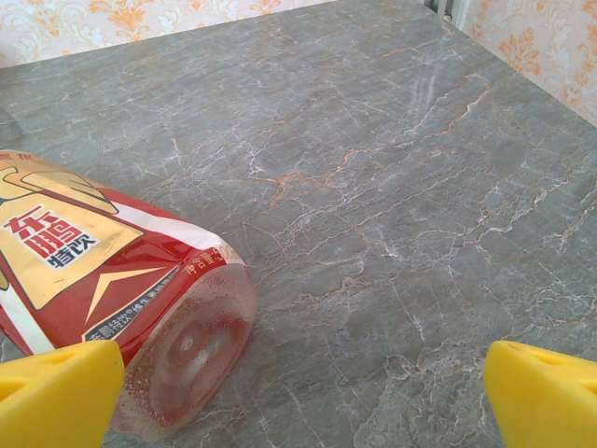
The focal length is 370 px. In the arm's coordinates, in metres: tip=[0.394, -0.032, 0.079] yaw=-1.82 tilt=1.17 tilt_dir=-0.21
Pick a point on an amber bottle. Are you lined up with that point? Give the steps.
Amber bottle: pixel (113, 270)
Spot straight below the gripper: (320, 418)
Error right in the picture ≈ -0.064 m
Error up in the picture ≈ 0.032 m
Picture right, in the arm's axes = (cos(yaw), sin(yaw)) = (cos(-1.82), sin(-1.82)) = (-0.247, -0.969)
Picture up, in the arm's axes = (-sin(yaw), cos(yaw)) = (0.969, -0.247)
Move = error right × picture right + error up × picture up = -0.064 × (-0.247, -0.969) + 0.032 × (0.969, -0.247) = (0.047, 0.054) m
New position = tip + move = (0.394, -0.032) + (0.047, 0.054) = (0.441, 0.022) m
Distance to move = √(0.047² + 0.054²) = 0.072 m
Lined up (within 0.02 m)? 0.072 ≥ 0.02, so no
